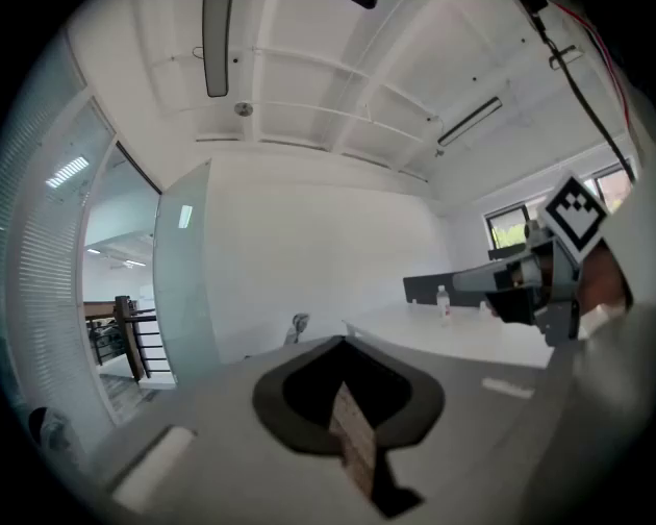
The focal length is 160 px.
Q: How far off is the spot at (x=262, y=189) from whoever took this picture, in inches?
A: ~71.7 inches.
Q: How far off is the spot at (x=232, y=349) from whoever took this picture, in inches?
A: ~56.8 inches.
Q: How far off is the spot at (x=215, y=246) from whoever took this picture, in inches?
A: ~60.6 inches.
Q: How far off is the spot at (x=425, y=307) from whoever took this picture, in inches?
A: ~41.5 inches.
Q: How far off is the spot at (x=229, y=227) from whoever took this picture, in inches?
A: ~63.9 inches.
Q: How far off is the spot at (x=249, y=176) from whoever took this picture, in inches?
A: ~72.1 inches.
